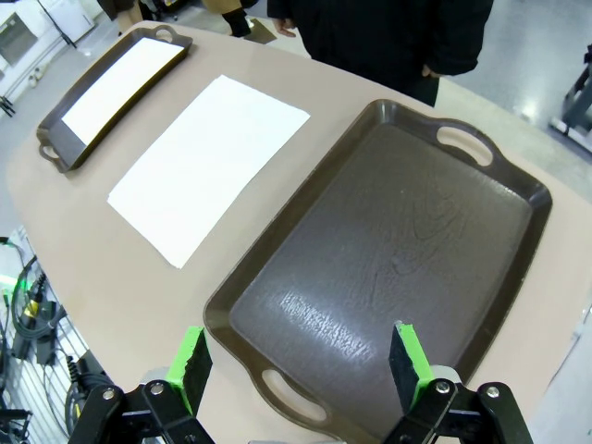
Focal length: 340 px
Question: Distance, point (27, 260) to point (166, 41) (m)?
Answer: 0.672

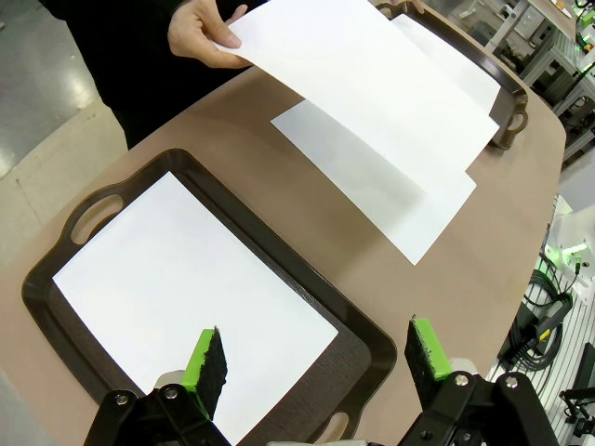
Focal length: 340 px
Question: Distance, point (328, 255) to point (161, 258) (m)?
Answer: 0.207

